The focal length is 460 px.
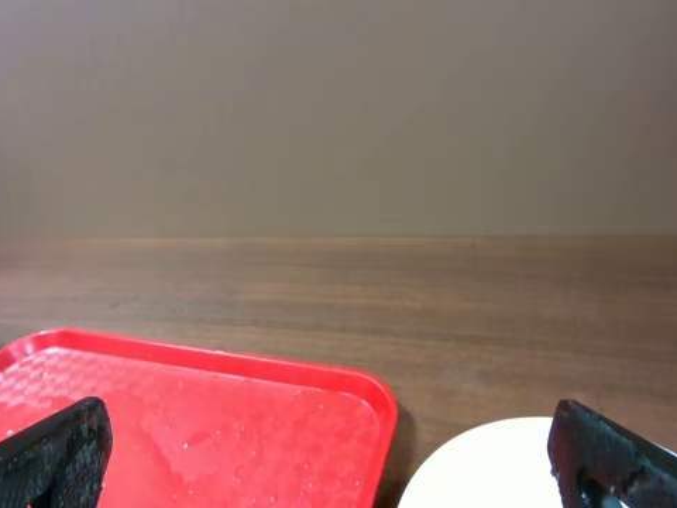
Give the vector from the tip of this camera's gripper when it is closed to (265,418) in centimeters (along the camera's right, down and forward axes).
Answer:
(-5.4, 9.1, 25.4)

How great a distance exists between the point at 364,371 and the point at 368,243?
265 millimetres

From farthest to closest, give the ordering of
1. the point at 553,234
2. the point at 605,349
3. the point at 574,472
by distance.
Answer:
the point at 553,234
the point at 605,349
the point at 574,472

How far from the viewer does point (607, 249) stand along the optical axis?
53.9 centimetres

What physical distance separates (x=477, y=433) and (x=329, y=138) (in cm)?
42.7

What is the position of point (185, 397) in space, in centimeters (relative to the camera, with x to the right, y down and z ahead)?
(-12.8, 12.0, 37.9)

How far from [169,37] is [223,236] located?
0.941 feet

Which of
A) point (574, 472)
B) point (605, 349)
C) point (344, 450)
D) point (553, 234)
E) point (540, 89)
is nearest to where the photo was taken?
point (574, 472)

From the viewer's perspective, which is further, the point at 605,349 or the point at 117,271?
the point at 117,271

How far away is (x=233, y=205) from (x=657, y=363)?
0.546m

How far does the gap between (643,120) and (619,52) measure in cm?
8.0

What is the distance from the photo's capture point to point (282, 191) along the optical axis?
0.654 metres

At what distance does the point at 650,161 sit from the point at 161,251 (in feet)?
2.144

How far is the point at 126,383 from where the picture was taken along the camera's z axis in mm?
403

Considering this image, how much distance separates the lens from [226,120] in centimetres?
62.7

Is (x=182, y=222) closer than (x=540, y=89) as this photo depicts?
No

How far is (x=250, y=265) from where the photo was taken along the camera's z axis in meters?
0.604

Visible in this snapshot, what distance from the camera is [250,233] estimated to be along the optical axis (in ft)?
2.301

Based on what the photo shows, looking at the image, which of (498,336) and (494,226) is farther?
(494,226)

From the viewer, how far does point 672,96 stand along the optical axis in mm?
490

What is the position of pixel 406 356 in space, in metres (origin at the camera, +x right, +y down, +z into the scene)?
(0.060, 0.090, 0.403)

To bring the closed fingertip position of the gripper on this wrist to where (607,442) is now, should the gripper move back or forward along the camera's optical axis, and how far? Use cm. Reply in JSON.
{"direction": "back", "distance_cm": 1.8}

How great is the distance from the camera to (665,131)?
19.93 inches

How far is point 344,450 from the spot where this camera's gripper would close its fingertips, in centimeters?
24.1

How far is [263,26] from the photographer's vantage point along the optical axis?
0.558 m

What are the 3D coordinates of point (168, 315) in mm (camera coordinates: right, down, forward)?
(-191, 69, 511)

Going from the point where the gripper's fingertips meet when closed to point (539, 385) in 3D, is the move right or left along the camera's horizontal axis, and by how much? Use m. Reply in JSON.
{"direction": "right", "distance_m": 0.156}
